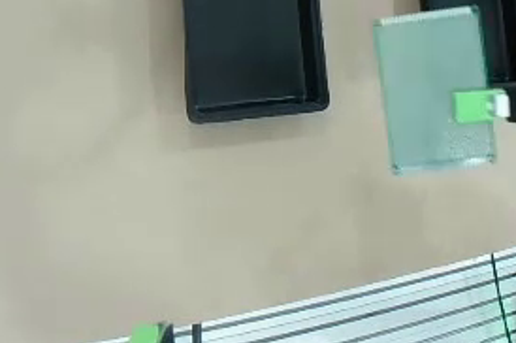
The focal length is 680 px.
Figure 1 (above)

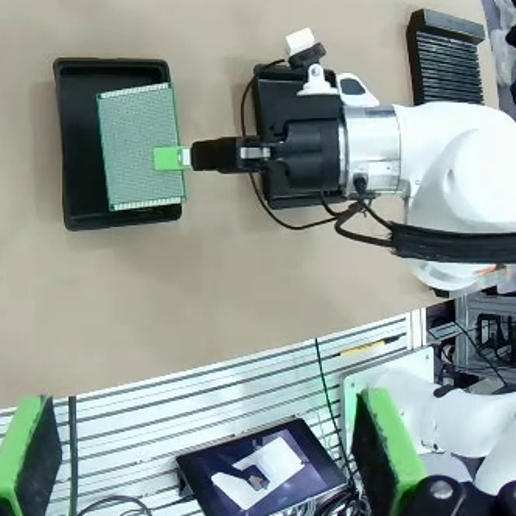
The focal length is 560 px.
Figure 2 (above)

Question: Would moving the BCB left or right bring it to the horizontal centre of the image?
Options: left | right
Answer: right

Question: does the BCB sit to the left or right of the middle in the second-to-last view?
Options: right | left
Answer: right

